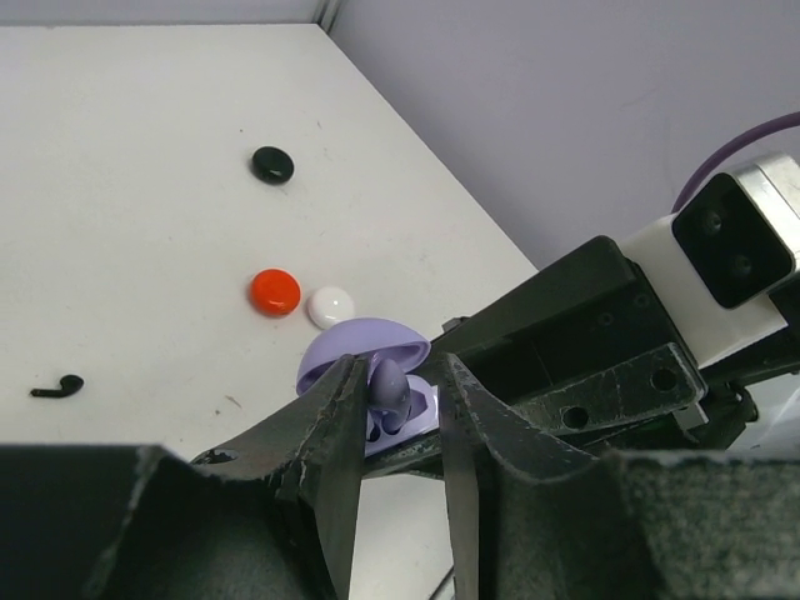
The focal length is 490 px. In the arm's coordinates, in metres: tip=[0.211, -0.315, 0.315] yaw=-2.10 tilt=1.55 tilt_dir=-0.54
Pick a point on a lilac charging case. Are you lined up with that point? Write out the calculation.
Lilac charging case: pixel (373, 338)
Going straight down, the gripper lands at: (393, 371)
Gap right in the picture ≈ -0.007 m
Gap up in the picture ≈ 0.010 m
Picture right, in the arm's axes = (cos(yaw), sin(yaw)) = (cos(-2.10), sin(-2.10)) = (-0.505, -0.863)
Picture up, in the arm's axes = (-sin(yaw), cos(yaw)) = (0.863, -0.505)
Move = gap right * picture right + gap up * picture up = -0.007 * (-0.505, -0.863) + 0.010 * (0.863, -0.505) = (0.012, 0.001) m
New position = tip + move = (0.211, -0.315) + (0.012, 0.001) = (0.223, -0.314) m
Length of the move = sqrt(0.012^2 + 0.001^2) = 0.012 m
Lined up (within 0.02 m)? 0.012 < 0.02, so yes
